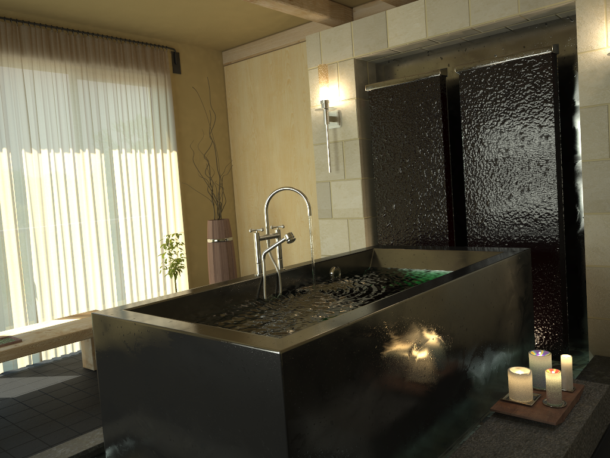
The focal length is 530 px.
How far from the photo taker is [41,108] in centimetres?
406

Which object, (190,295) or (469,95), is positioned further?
(469,95)

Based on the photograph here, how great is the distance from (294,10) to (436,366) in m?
2.85

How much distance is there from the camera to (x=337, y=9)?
13.9 ft

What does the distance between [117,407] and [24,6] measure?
3.18m

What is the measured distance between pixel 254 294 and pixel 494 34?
246 centimetres

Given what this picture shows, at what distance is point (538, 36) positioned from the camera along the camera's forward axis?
11.4ft

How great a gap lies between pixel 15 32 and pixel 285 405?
374 centimetres

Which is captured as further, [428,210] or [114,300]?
[114,300]

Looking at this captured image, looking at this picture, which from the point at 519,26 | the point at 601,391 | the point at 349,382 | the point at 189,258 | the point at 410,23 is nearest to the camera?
the point at 349,382

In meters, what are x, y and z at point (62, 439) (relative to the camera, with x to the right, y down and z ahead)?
(-1.24, 1.12, 2.71)

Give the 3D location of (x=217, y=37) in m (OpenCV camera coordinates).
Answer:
(-0.83, -1.73, 4.97)

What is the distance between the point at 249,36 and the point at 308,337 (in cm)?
407

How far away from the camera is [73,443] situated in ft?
8.14

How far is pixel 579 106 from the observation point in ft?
10.1

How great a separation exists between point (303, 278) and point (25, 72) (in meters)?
2.72

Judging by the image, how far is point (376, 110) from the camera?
3.98 m

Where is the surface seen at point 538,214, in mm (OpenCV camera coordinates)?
(1456, -41, 3297)

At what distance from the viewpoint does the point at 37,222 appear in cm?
401

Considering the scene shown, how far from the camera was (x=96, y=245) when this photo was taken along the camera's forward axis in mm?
4384

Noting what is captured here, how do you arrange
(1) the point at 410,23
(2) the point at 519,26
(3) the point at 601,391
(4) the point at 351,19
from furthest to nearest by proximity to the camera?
(4) the point at 351,19, (1) the point at 410,23, (2) the point at 519,26, (3) the point at 601,391

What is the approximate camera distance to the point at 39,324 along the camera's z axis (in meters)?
3.60

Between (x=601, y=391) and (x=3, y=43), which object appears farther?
(x=3, y=43)
